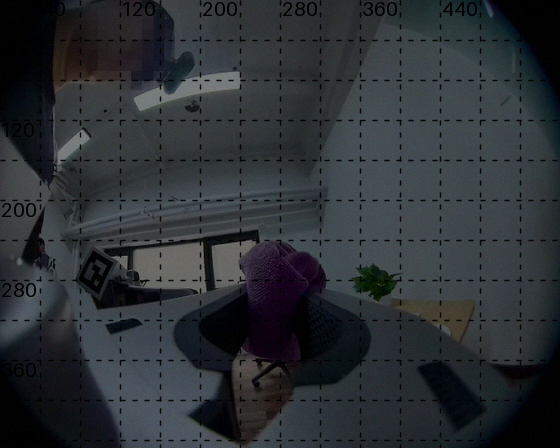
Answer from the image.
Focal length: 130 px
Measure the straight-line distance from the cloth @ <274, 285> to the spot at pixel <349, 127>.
Approximately 171 cm
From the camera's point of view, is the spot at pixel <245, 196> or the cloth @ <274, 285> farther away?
The spot at pixel <245, 196>
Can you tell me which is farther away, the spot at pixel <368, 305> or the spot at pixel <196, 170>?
The spot at pixel <196, 170>
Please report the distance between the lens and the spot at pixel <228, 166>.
Approximately 227 cm
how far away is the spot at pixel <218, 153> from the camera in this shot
Approximately 232 cm
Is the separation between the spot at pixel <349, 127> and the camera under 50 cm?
No
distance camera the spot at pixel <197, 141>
Approximately 196 cm
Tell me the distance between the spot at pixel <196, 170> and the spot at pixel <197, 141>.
Approximately 53 cm
